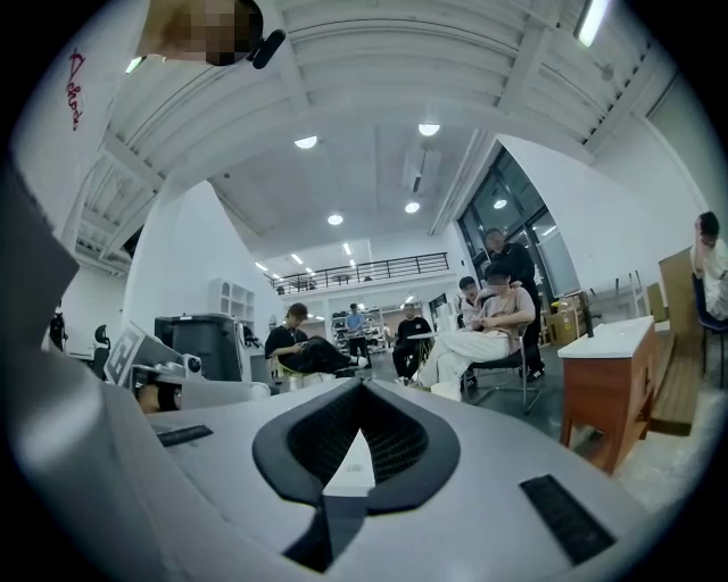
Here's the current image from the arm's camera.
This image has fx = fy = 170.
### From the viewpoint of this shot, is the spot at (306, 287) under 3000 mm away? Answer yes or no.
No.

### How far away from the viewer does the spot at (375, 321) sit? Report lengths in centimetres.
About 579.5 cm.

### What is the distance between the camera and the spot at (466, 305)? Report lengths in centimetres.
About 180.8 cm.

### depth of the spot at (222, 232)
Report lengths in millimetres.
About 2532 mm.

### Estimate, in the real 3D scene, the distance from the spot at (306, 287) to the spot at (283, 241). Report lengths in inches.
About 80.7 in.

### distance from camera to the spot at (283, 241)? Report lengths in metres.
About 6.345 m.

